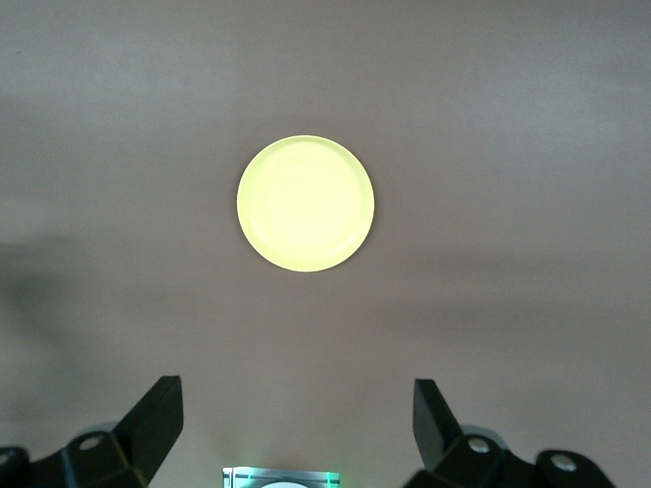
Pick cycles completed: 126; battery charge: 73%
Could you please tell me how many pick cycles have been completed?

126 pick cycles have been completed.

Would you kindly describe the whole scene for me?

A round, pale yellow, plate-like object lies on a plain greyish surface with soft shadows and reflections. Two dark gripper fingers reach in from the lower corners, and a shiny object with greenish glints is partly visible at the bottom edge.

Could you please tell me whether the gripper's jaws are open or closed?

They are open.

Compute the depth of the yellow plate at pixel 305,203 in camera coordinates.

0.547 m

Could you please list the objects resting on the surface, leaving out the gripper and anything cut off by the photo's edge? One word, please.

Plate

